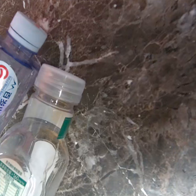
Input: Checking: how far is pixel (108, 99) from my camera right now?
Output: 0.160 m.
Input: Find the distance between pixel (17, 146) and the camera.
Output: 0.120 m.
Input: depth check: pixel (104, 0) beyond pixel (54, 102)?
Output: Yes.
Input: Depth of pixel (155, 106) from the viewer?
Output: 0.153 m.
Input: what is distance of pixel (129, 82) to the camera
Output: 0.156 m.
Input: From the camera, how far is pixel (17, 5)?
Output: 0.177 m.
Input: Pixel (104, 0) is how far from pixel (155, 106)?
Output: 0.095 m.
